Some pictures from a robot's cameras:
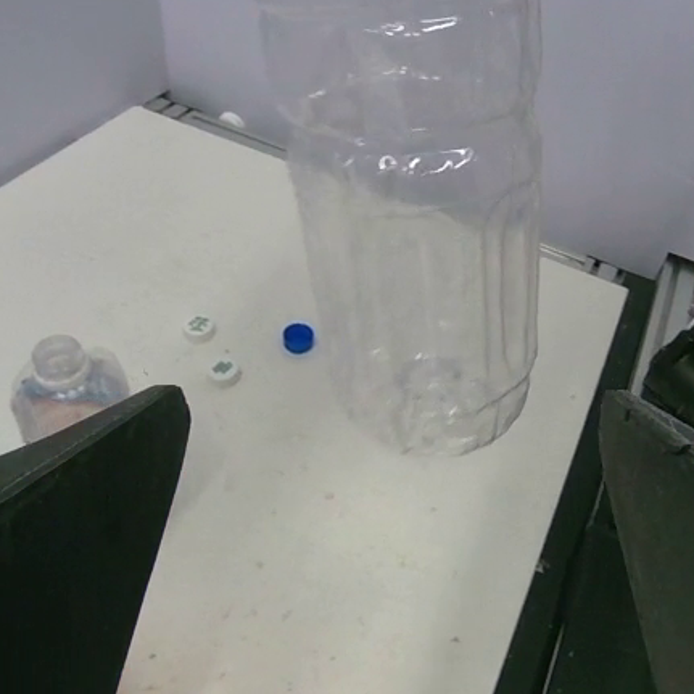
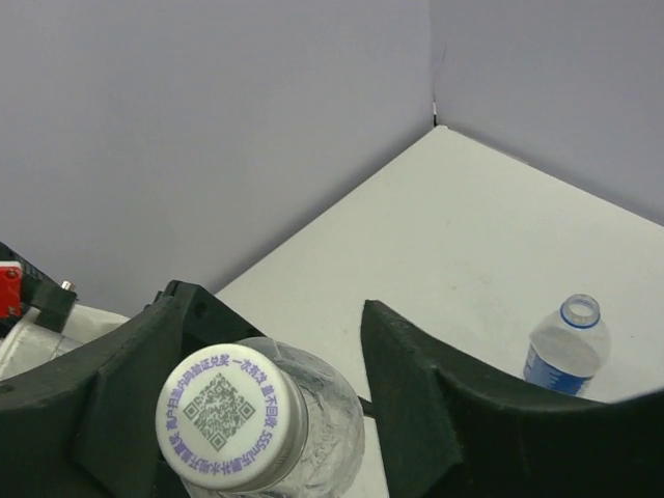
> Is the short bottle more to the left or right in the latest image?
right
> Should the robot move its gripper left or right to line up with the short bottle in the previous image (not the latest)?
left
